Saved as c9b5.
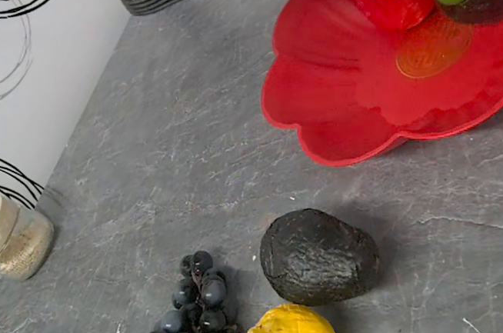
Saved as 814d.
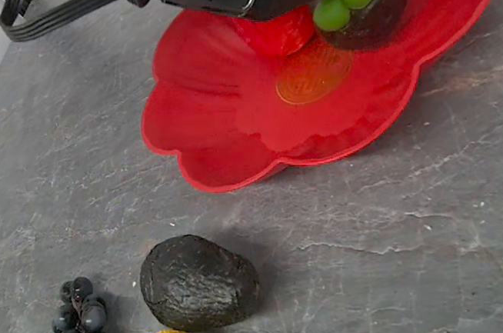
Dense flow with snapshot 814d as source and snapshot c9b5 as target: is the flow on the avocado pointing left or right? right
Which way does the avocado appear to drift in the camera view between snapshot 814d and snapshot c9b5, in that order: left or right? right
